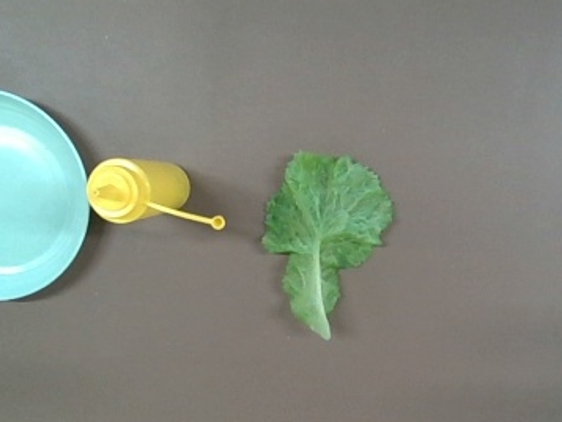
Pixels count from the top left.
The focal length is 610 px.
What's the distance from my viewpoint to the surface at (512, 350), in cm? Digits only.
58.5
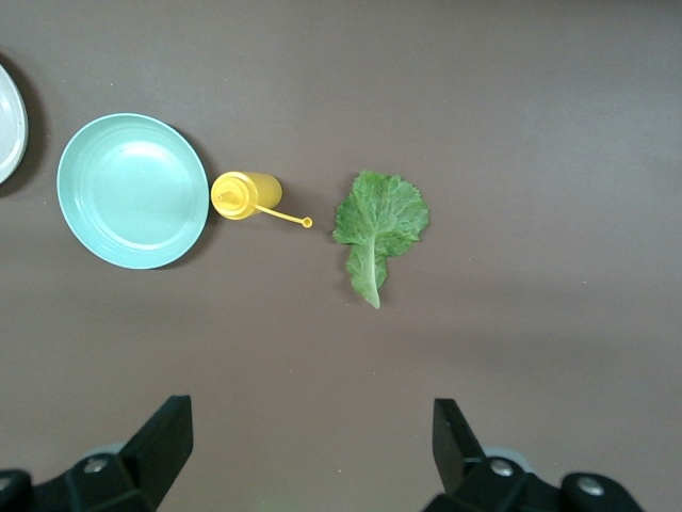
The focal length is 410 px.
What's the distance from my viewpoint to the surface at (100, 472), in cm? Digits only.
10.3
